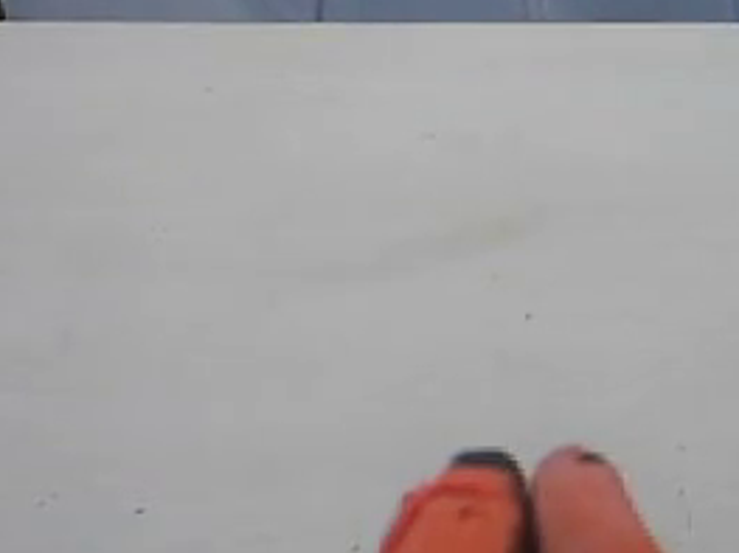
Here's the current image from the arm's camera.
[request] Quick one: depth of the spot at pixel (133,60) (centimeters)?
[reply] I'd estimate 67.4 centimeters.
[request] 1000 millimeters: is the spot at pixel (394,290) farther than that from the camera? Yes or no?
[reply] no
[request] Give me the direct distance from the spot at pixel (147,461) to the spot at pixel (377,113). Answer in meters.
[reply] Just about 0.233 meters.
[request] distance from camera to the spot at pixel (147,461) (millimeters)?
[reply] The spot at pixel (147,461) sits about 428 millimeters away.
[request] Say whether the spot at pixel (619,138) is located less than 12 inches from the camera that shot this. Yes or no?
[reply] no
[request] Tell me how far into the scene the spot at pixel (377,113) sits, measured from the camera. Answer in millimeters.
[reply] Roughly 611 millimeters.
